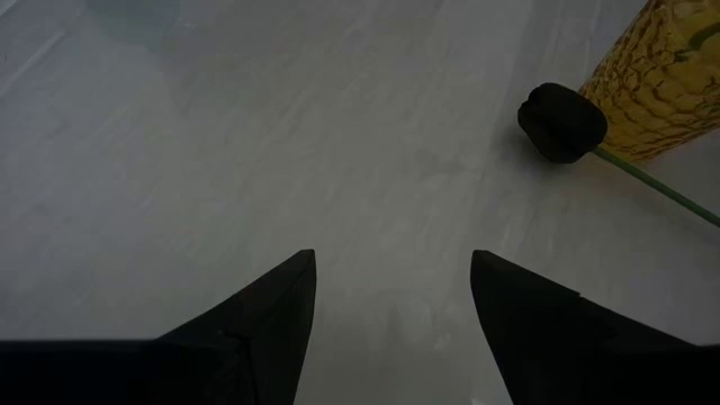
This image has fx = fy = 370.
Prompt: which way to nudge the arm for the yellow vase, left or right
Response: right

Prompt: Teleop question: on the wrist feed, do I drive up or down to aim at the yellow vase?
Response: up

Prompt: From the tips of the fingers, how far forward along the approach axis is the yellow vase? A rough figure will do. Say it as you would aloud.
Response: eighty-one millimetres

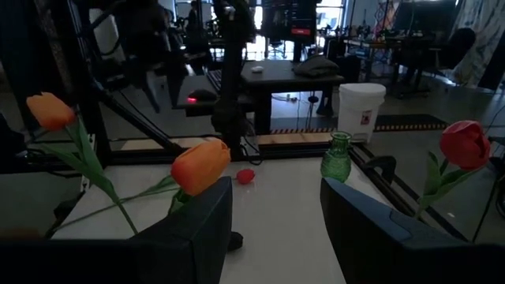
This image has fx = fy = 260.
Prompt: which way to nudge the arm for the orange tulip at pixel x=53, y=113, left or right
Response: left

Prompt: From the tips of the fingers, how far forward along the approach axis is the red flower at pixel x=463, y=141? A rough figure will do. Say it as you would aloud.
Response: ninety-four millimetres

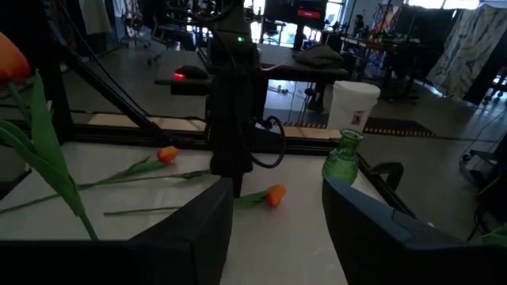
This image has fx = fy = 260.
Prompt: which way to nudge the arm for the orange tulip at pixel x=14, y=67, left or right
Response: left

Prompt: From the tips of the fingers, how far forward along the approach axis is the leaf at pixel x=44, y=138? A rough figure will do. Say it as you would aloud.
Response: seventy-nine millimetres

